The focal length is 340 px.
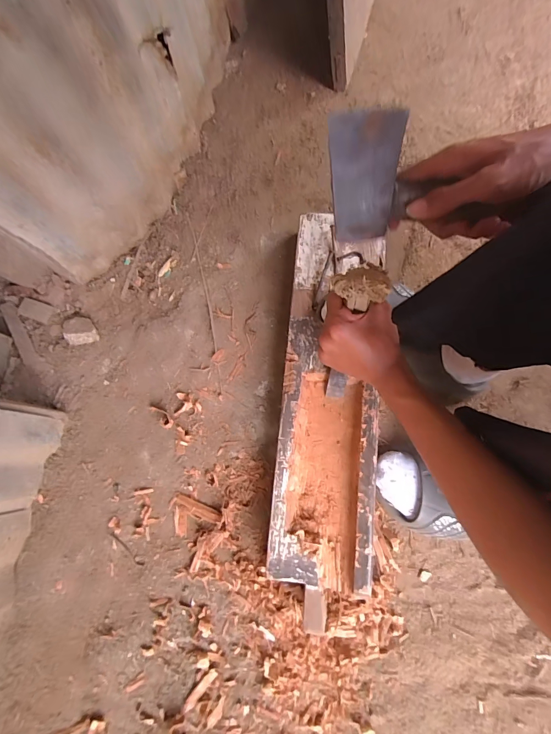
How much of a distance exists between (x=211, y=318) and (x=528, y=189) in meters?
0.43

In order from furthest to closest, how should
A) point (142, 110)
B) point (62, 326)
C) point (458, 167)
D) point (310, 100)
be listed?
point (310, 100), point (62, 326), point (142, 110), point (458, 167)

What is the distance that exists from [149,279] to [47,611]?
0.52 m

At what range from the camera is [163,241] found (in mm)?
638

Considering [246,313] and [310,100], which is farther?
[310,100]

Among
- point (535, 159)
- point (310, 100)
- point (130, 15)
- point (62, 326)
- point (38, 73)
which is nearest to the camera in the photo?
point (535, 159)

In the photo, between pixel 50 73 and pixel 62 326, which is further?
pixel 62 326

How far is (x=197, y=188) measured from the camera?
64.7cm

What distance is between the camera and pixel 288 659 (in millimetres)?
457

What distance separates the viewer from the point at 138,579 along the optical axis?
485 millimetres

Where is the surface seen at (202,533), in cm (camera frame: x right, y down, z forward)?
(-10.6, 24.0, 49.4)

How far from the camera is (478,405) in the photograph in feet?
1.77

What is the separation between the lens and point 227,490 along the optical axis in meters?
0.51

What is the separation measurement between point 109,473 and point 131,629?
210 millimetres

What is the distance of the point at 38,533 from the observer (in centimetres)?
49.6

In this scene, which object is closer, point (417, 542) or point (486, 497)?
point (486, 497)

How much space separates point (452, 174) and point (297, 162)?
40.3 centimetres

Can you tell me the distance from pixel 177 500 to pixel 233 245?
0.43 m

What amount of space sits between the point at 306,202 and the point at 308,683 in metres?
0.73

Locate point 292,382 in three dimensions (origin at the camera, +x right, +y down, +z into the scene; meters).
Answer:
(0.024, 0.022, 0.494)

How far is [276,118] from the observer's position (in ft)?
2.17

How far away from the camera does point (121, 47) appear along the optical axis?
0.43 meters

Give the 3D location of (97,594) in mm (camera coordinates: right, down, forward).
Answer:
(-248, 316, 477)
